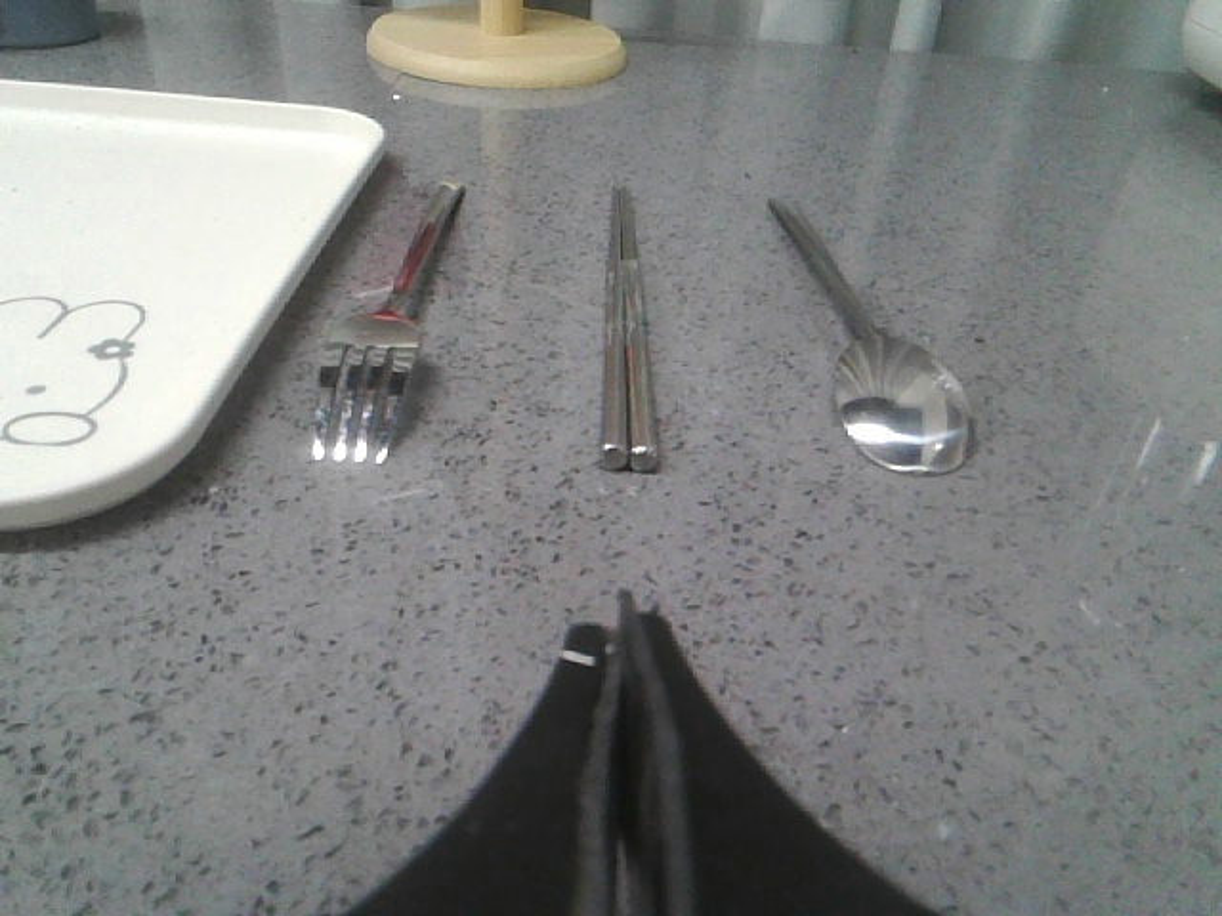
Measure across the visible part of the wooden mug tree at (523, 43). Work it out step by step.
True span ~ 14.1 cm
Edges: (367, 43), (621, 43)
Span in the image = 621 - 367 = 254 px
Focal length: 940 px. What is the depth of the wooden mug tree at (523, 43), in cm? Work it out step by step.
Depth = focal length * true span / span in the image = 940 * 14.1 / 254 = 52.2 cm
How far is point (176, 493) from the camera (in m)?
0.212
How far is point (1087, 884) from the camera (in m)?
0.152
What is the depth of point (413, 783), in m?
0.157
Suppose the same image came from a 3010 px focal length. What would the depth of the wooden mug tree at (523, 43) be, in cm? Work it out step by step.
Depth = focal length * true span / span in the image = 3010 * 14.1 / 254 = 167.1 cm
